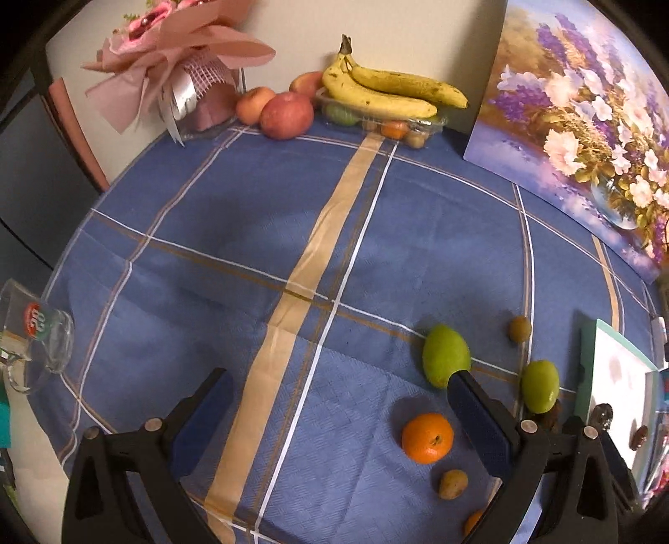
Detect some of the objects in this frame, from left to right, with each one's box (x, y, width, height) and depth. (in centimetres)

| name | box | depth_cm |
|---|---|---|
| red apple | [235, 87, 41, 38] | 28.9 |
| red apple | [260, 92, 54, 48] | 27.7 |
| red apple | [289, 72, 34, 33] | 29.4 |
| clear plastic container | [316, 88, 132, 61] | 30.1 |
| yellow banana | [322, 36, 115, 83] | 26.8 |
| green fruit | [324, 103, 35, 23] | 30.7 |
| yellow banana | [345, 54, 123, 54] | 25.4 |
| small brown fruit | [362, 120, 18, 12] | 31.9 |
| small brown fruit | [403, 131, 25, 18] | 30.5 |
| green fruit | [422, 324, 49, 64] | 17.2 |
| small brown fruit | [439, 470, 29, 30] | 14.1 |
| small brown fruit | [508, 316, 24, 28] | 19.4 |
| green fruit | [521, 360, 39, 54] | 16.0 |

